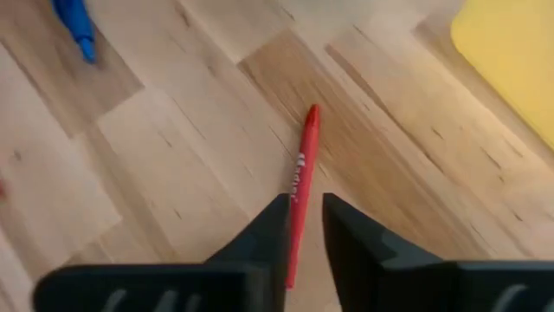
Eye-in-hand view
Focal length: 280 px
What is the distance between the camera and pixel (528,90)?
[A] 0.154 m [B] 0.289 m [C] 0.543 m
[A] 0.154 m
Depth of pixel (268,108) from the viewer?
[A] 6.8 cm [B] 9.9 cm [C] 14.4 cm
[C] 14.4 cm
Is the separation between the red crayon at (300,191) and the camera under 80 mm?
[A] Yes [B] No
[B] No
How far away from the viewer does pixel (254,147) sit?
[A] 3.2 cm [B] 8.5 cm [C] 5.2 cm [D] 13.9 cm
[D] 13.9 cm
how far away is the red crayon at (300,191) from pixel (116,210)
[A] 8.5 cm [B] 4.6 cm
[A] 8.5 cm
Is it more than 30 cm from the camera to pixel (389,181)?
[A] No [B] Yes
[A] No
